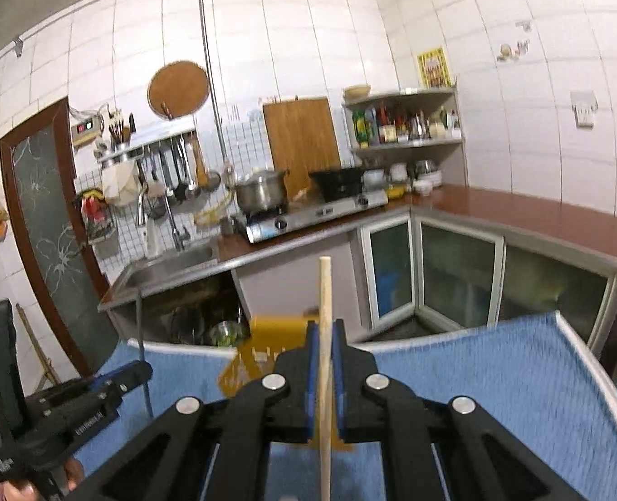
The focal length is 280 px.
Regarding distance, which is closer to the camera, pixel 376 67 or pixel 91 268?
pixel 91 268

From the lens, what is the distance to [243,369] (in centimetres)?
34.5

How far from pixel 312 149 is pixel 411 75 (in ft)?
3.117

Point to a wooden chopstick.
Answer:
[325,320]

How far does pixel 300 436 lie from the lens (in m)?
0.064

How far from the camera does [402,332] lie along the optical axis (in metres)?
1.530

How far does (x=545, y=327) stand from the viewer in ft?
1.203

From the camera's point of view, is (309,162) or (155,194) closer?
(155,194)

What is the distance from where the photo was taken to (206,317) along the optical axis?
1.386 m

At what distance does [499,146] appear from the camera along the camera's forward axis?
4.028 ft

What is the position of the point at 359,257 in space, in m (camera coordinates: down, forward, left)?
(0.035, 1.328, -0.245)

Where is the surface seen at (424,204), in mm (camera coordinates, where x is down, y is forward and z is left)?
(-231, 1297, -578)

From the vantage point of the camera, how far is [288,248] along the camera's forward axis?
1125 millimetres

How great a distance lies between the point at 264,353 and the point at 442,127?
162.3 cm

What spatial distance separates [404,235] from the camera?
4.501 ft

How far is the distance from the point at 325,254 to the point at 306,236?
175 millimetres

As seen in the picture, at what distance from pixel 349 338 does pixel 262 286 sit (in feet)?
1.944
